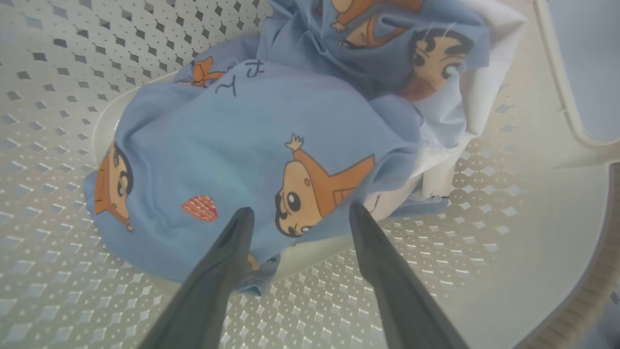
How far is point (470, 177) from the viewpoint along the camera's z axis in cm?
19.5

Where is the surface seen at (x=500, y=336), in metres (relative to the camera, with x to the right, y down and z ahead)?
(0.099, 0.085, 0.122)

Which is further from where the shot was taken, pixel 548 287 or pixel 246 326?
pixel 246 326

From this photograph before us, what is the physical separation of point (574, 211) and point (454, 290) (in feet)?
0.272

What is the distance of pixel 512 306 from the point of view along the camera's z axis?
13.2cm

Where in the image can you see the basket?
(43,71)

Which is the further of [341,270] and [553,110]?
[341,270]

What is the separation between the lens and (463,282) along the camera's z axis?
0.531ft

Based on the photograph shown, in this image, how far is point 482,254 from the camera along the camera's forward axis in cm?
16.8

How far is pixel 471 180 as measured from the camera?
194 mm

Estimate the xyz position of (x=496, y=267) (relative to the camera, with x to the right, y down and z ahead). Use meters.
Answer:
(0.122, 0.061, 0.156)

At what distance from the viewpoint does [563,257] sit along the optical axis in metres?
0.129

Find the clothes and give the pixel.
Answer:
(250,145)

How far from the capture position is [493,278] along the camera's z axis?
0.152 metres

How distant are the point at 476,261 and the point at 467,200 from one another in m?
0.050

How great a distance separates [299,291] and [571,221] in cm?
19.0

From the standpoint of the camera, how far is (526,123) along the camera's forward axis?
0.148 metres

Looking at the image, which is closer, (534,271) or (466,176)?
(534,271)
